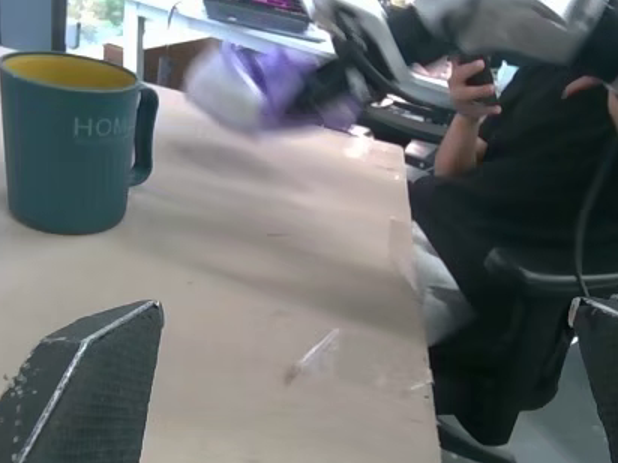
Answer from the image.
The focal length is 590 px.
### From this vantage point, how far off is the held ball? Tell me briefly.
I can't spot any held ball.

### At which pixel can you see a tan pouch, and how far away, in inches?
I can't find the tan pouch in this picture.

